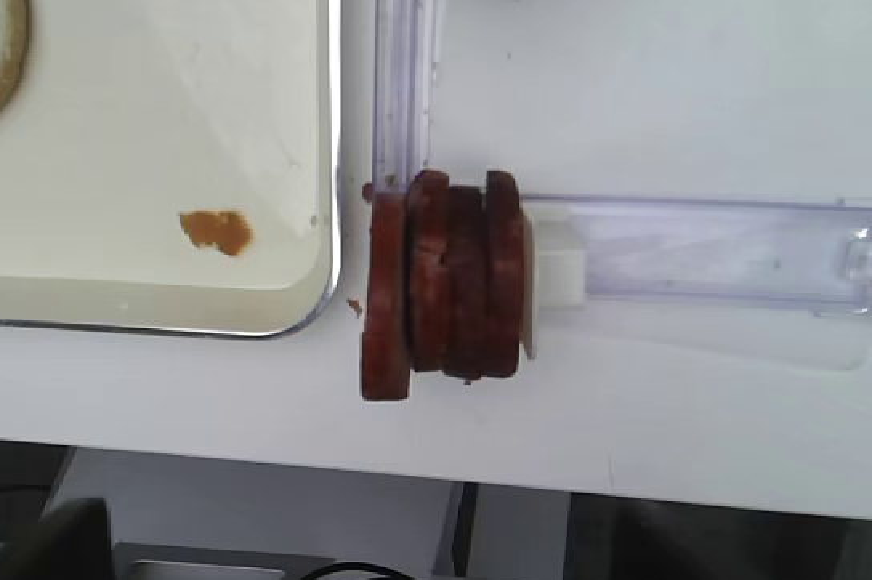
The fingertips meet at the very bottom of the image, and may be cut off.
Prompt: Distance the end effector must still advance to come level with the tray at x=169, y=101? No need to be exact.
Response: 17 centimetres

Prompt: quick check: the tray at x=169, y=101 left or right of the tool tip
Response: Left

